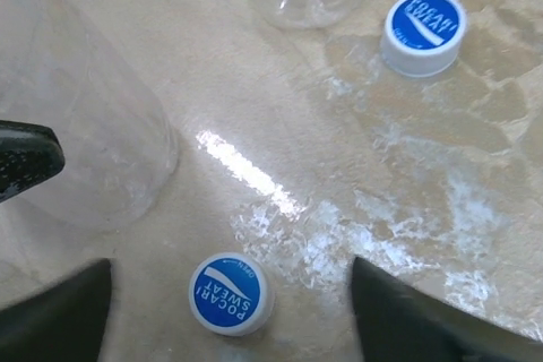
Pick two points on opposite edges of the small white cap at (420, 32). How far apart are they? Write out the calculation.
Physical size ~ 2.9 cm
Endpoints: (386, 21), (459, 46)
Size in the image = sqrt((459 - 386)**2 + (46 - 21)**2) = 77 px
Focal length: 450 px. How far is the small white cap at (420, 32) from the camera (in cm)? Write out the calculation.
Distance = focal length * physical size / size in the image = 450 * 2.9 / 77 = 16.9 cm
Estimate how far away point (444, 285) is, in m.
0.157
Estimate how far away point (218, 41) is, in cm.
20.4
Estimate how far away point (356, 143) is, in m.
0.177
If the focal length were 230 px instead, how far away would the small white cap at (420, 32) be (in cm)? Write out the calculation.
Distance = focal length * physical size / size in the image = 230 * 2.9 / 77 = 8.7 cm
